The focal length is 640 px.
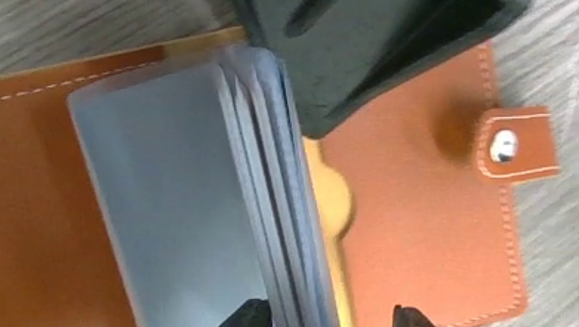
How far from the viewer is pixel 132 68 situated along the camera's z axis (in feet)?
0.536

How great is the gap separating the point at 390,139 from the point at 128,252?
0.266 feet

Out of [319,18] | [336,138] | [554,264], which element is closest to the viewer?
[319,18]

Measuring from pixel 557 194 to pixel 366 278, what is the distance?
7.6 centimetres

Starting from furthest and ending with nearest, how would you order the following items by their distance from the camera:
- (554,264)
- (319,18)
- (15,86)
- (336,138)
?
(554,264) > (336,138) > (15,86) > (319,18)

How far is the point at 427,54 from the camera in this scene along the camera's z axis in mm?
127

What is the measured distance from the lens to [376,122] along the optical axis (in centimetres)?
18.8

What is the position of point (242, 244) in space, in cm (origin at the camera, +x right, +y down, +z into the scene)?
(-1.2, 2.1, 16.6)

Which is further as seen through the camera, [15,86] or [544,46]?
[544,46]

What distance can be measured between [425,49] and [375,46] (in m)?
0.012

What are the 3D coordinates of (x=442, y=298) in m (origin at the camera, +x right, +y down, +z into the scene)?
(0.051, 0.044, 0.205)

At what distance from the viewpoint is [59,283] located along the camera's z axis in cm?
16.5

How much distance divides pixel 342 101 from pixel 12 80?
0.077 meters

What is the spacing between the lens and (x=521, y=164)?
0.188 metres

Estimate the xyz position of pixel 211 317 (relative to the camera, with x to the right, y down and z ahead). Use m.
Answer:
(-0.021, 0.041, 0.168)

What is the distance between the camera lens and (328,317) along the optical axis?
14.3 centimetres

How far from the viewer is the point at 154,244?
6.36 inches

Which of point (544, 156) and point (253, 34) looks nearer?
point (253, 34)

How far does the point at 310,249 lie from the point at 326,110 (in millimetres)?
35

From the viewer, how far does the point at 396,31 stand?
132 mm

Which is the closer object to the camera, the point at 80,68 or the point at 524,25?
the point at 80,68

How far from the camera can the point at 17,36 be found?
0.156 m

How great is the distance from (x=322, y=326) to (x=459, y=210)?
80 millimetres
